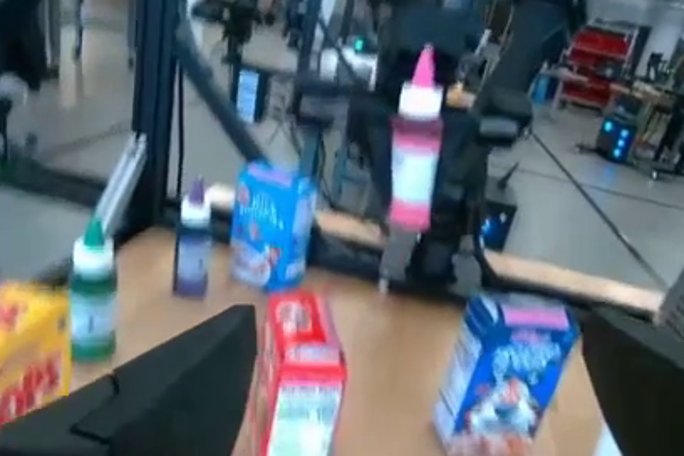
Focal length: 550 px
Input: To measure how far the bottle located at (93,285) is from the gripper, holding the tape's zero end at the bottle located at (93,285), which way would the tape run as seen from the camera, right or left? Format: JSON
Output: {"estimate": "right"}
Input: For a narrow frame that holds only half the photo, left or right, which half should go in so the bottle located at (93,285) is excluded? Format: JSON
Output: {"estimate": "right"}
